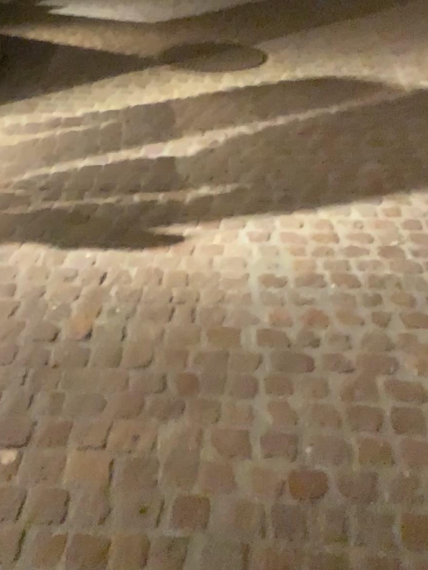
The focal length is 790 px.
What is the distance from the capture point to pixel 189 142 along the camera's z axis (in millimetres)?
3668

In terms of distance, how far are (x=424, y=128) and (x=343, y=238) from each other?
1262 millimetres

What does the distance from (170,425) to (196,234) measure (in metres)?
1.04

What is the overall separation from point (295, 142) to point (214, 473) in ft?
7.10

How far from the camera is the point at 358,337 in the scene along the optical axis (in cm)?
234

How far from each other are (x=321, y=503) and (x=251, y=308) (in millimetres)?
799

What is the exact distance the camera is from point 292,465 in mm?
1879

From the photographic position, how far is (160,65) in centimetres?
475

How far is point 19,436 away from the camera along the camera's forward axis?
1949mm

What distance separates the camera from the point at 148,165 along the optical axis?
11.3ft

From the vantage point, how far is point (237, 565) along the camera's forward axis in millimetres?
1636

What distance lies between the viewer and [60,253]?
2.73m

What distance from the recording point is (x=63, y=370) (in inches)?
85.7

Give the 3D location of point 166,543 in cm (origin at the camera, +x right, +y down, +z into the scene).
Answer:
(-10, 54, 168)

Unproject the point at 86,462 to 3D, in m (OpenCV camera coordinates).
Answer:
(-0.30, 0.42, 1.87)

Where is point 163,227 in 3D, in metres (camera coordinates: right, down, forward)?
(-0.19, -0.22, 2.92)
